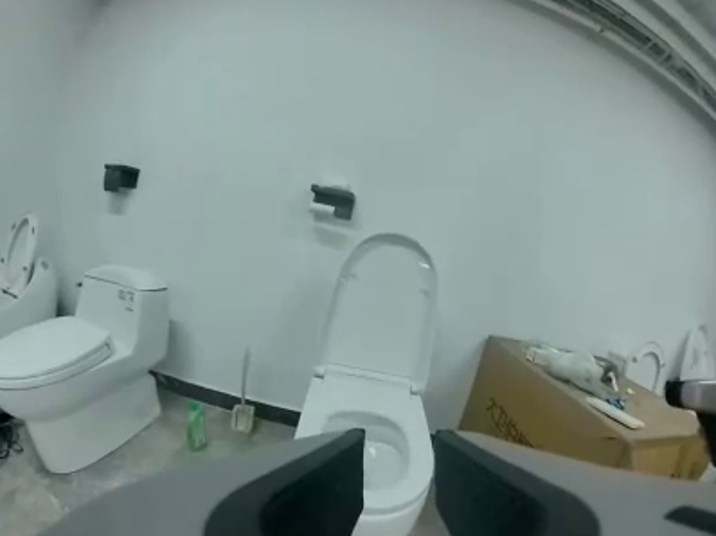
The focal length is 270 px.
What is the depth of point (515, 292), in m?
1.193
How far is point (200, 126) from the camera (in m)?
0.965
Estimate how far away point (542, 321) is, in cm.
122.7
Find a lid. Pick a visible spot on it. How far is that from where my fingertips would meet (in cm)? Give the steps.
Where the fingertips would meet: at (415, 426), depth ~ 11.0 cm
Lid: at (378, 303), depth ~ 93.4 cm
Forward = object depth - fingertip depth = 93.4 - 11.0 = 82.4 cm
Right of the fingertips ~ -7.0 cm
Down from the fingertips ~ -4.9 cm
Straight-line distance = sqrt(forward**2 + right**2 + down**2) = sqrt(82.4**2 + (-7.0)**2 + (-4.9)**2) = 82.8 cm
